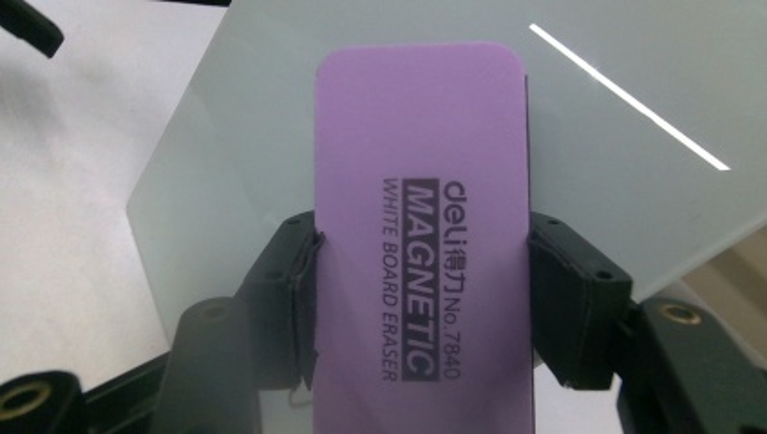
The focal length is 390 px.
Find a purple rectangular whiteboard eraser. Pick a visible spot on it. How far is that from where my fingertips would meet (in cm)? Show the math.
Where the fingertips would meet: at (413, 247), depth ≈ 11.2 cm
Purple rectangular whiteboard eraser: at (424, 367), depth ≈ 8.7 cm
Forward = object depth - fingertip depth = 8.7 - 11.2 = -2.5 cm
Right of the fingertips ≈ 0.0 cm
Down from the fingertips ≈ 2.5 cm
Straight-line distance = √(forward² + right² + down²) = √((-2.5)² + 0.0² + 2.5²) = 3.5 cm
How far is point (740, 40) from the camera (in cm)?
9.6
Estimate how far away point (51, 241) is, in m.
0.237
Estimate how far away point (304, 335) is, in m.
0.079
